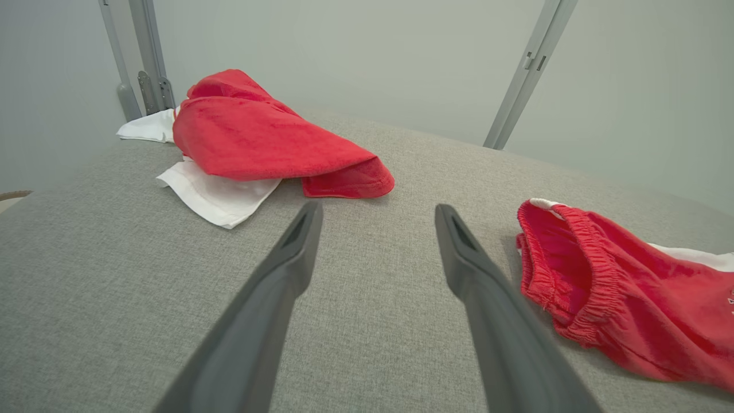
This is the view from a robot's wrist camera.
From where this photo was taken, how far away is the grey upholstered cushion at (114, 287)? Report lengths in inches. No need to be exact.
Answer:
That's 7in.
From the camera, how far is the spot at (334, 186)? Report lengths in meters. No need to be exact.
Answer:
Its depth is about 0.28m.
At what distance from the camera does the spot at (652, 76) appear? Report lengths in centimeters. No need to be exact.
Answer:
63cm from the camera.
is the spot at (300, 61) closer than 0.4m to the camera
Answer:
no
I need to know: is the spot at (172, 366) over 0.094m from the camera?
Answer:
yes
